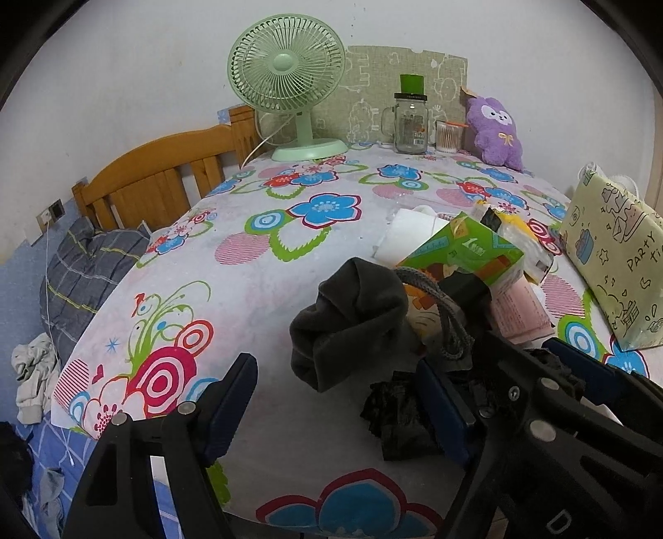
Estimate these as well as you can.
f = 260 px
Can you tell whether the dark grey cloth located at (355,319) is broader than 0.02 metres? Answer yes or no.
yes

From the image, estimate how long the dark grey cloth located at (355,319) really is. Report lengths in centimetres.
5.6 centimetres

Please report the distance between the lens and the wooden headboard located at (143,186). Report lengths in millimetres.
639 millimetres

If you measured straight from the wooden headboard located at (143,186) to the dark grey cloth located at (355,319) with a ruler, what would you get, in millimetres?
930 millimetres

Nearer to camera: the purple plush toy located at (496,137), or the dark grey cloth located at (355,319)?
the dark grey cloth

